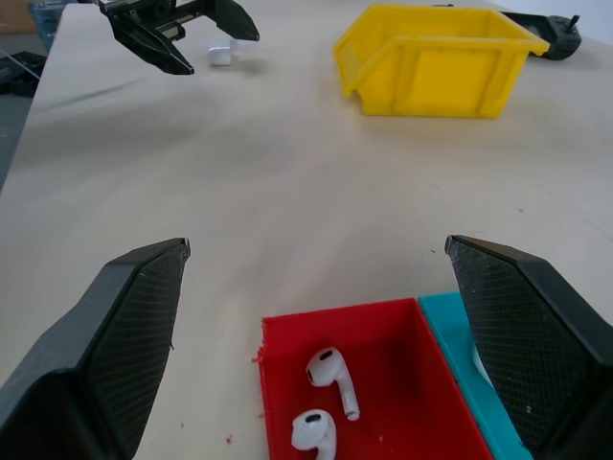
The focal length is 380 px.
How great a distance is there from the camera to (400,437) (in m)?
0.165

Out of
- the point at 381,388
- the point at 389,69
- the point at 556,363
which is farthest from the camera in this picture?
the point at 389,69

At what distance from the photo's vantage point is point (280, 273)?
233 mm

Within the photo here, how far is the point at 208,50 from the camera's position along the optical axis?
48.7cm

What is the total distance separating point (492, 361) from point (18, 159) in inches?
14.65

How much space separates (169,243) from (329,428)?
0.360 ft

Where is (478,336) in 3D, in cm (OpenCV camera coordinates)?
(4.1, 2.5, 8.8)

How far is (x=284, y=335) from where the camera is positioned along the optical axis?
182mm

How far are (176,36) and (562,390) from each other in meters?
0.398

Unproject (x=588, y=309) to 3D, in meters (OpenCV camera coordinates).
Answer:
(0.050, 0.014, 0.065)

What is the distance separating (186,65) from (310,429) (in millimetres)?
319

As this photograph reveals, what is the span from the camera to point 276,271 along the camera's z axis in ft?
0.766

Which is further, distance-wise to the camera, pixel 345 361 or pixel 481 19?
pixel 481 19

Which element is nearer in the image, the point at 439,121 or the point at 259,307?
the point at 259,307

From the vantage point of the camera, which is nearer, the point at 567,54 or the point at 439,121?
the point at 439,121

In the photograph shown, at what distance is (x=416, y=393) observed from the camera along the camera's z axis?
179 millimetres

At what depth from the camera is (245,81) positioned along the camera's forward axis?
0.429 m

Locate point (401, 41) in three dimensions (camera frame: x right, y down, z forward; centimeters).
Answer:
(8.5, -16.0, 31.9)

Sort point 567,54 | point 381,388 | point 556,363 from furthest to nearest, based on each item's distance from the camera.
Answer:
1. point 567,54
2. point 381,388
3. point 556,363

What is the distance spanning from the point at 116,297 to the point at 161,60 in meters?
0.333

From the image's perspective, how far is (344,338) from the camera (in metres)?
0.190

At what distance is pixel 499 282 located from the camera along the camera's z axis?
7.8 centimetres

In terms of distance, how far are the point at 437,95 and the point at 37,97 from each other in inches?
16.06
